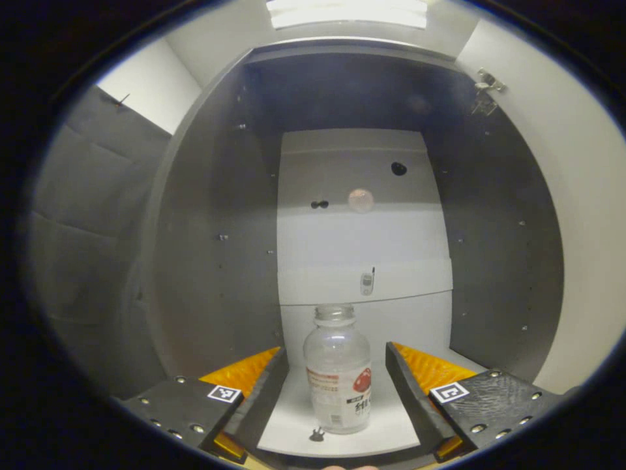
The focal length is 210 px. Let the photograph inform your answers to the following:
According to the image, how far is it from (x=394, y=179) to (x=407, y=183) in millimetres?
33

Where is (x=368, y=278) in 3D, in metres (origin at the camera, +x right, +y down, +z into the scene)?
(0.111, 0.101, 0.406)

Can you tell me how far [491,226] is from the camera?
24.4 centimetres

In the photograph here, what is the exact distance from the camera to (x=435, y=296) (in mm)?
379

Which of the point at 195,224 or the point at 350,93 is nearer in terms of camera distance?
the point at 195,224

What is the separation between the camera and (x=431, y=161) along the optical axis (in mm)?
436

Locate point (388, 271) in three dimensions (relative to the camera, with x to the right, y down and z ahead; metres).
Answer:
(0.156, 0.087, 0.404)

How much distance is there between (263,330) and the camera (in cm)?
29.6

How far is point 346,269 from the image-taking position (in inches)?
16.31

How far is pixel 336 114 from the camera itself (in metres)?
0.41

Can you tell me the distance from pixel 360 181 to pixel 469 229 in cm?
26.6

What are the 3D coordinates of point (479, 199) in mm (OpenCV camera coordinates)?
(283, -72, 270)

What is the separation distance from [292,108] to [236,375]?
0.50m

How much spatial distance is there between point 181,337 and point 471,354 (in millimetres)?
463

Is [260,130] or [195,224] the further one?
[260,130]

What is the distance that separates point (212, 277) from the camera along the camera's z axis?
0.621ft

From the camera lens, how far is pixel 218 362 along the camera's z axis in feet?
0.51

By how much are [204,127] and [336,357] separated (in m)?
0.28

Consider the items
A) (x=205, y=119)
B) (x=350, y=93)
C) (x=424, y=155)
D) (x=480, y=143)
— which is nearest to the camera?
(x=205, y=119)

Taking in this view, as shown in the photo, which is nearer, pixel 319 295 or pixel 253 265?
pixel 253 265

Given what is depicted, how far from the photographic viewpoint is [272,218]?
1.385ft

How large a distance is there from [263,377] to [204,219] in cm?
16.0

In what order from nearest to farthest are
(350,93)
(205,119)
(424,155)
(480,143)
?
(205,119) < (480,143) < (350,93) < (424,155)
